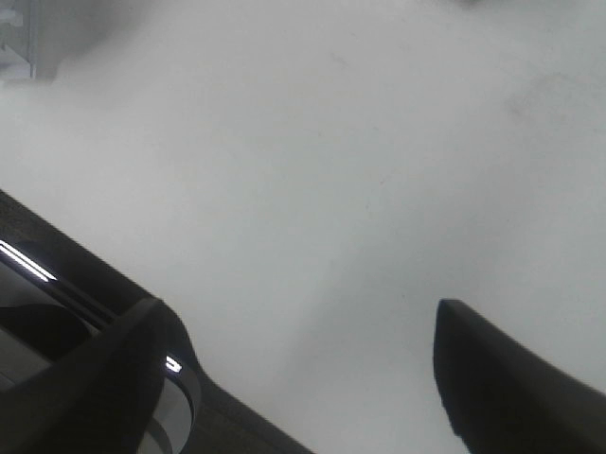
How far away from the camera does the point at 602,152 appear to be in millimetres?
379

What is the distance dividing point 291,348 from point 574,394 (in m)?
0.276

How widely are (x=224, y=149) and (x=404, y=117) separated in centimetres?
14.1

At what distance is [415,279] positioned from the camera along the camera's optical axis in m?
0.354

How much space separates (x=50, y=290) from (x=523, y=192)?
0.356 meters

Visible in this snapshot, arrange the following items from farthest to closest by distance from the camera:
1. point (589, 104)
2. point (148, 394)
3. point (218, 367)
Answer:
point (589, 104) → point (218, 367) → point (148, 394)

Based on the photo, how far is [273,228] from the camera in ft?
1.149

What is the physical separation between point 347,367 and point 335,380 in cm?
1.2

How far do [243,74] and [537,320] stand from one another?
0.950 ft

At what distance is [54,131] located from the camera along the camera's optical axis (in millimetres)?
347

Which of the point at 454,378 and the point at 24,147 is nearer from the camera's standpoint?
the point at 454,378

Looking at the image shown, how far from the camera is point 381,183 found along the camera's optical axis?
361mm

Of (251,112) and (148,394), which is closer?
(148,394)

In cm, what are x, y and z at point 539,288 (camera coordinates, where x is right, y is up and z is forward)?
(17.8, -6.0, 36.1)

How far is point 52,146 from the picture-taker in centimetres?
34.6

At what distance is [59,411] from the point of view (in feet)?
0.224

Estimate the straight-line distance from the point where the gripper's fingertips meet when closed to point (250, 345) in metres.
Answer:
0.231

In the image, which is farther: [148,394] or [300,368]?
[300,368]

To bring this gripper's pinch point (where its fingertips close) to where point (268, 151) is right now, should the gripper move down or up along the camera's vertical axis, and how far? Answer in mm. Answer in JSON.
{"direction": "up", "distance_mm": 75}

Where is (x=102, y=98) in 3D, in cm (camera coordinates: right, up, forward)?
(-14.8, 8.2, 35.3)

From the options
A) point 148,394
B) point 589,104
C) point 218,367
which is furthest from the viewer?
point 589,104

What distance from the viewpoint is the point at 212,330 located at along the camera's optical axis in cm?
33.8

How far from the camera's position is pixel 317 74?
368mm

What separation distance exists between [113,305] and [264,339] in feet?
0.358

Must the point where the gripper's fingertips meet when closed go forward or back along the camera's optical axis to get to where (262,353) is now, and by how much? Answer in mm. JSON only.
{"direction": "forward", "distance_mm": 218}

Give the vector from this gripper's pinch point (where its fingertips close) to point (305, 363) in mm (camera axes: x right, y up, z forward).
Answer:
(1, -80, 219)

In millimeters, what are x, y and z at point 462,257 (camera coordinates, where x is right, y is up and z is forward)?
(120, -37, 359)
